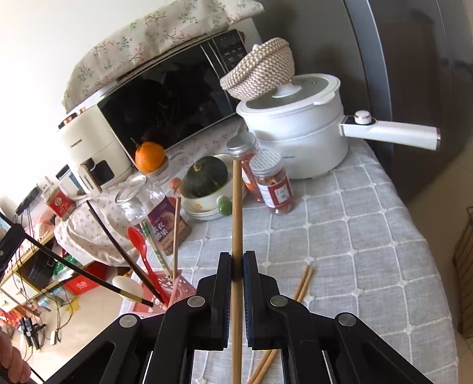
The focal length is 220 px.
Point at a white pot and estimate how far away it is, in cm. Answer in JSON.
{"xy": [306, 125], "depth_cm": 37.3}
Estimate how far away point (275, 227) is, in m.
0.415
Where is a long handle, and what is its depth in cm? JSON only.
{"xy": [395, 132], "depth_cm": 31.3}
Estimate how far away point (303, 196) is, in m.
0.439
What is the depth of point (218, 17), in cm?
42.7
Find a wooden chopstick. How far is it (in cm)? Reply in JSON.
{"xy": [265, 363], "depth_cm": 23.0}
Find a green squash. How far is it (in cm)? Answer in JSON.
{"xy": [207, 175], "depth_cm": 46.1}
